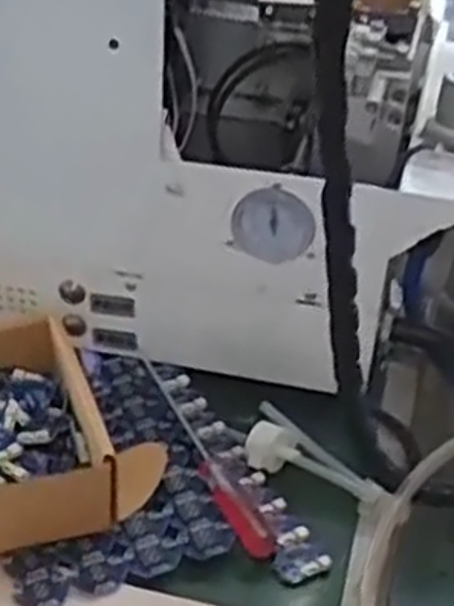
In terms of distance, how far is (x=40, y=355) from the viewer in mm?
590

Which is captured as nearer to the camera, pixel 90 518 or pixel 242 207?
pixel 90 518

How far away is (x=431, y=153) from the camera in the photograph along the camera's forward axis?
0.581 meters

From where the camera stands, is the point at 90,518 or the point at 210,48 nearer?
the point at 90,518

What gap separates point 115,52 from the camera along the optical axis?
530 millimetres

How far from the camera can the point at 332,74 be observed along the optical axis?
1.108ft

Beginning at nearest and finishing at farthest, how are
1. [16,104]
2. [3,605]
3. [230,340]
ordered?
1. [3,605]
2. [16,104]
3. [230,340]

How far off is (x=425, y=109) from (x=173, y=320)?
0.189 metres

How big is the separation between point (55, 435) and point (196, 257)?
132 mm

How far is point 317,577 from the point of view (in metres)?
0.523

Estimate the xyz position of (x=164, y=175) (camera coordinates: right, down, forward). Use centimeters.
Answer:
(-3.5, -6.9, 56.6)

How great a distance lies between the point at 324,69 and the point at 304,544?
284 millimetres

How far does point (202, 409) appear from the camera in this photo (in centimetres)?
60.1

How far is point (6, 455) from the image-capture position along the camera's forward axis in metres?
0.524

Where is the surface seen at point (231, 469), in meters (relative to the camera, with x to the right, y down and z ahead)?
(0.003, 0.094, 0.570)

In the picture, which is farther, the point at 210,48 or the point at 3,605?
the point at 210,48

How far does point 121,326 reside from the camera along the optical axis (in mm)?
633

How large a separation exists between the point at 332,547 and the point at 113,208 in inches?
8.88

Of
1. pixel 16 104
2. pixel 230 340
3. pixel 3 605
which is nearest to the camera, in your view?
pixel 3 605

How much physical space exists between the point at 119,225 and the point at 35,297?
83 millimetres

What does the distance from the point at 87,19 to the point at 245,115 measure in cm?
14.6

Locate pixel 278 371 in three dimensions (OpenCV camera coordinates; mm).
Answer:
(32, 42, 632)

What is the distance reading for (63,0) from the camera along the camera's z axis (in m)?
0.522
